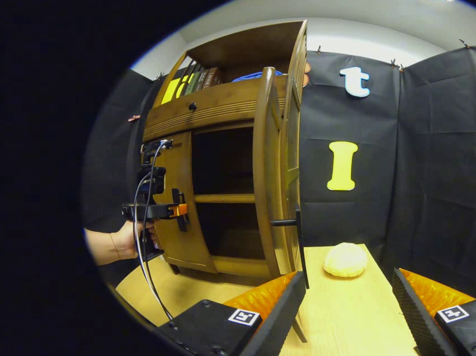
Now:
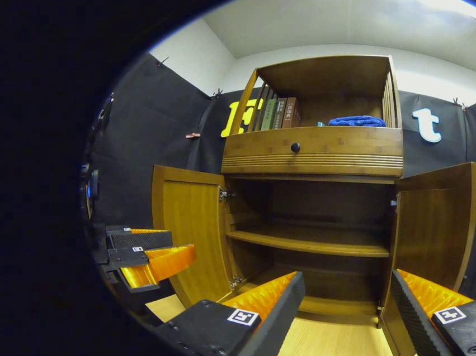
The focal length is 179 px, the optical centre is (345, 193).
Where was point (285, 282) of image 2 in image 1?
on the gripper
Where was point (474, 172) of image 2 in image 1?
moved
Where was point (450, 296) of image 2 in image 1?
on the gripper
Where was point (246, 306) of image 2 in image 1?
on the gripper
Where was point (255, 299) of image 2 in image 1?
on the gripper
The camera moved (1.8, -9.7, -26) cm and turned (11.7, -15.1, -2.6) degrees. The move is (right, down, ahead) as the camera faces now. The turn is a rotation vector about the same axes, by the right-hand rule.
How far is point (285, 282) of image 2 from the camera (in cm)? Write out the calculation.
In image 1: it moves with the camera, so can't triangulate
Estimated depth ≈ 12.4 cm
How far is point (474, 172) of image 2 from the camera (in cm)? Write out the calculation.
In image 1: it moved, so can't triangulate
Estimated depth ≈ 18.6 cm
